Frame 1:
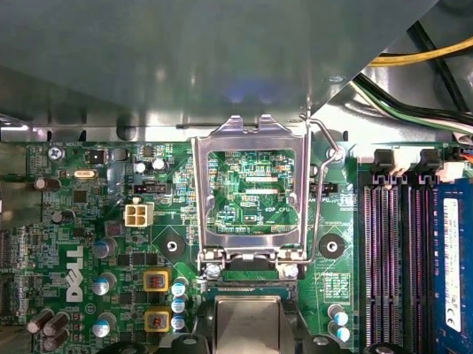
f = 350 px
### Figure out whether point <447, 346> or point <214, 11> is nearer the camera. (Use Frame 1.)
Should be point <214, 11>.

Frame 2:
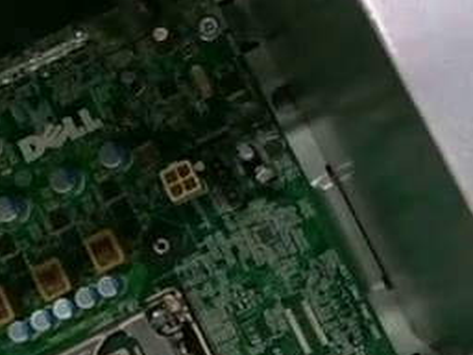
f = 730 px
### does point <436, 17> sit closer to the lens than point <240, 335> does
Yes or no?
Yes.

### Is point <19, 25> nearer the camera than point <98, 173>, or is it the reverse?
That's point <19, 25>.

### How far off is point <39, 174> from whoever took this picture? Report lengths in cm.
I'd estimate 24.0 centimeters.

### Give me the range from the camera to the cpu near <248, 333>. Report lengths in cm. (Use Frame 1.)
Around 15.4 centimeters.

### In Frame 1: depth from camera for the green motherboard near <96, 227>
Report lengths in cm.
Maybe 16.6 centimeters.

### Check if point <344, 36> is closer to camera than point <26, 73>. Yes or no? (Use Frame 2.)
Yes.

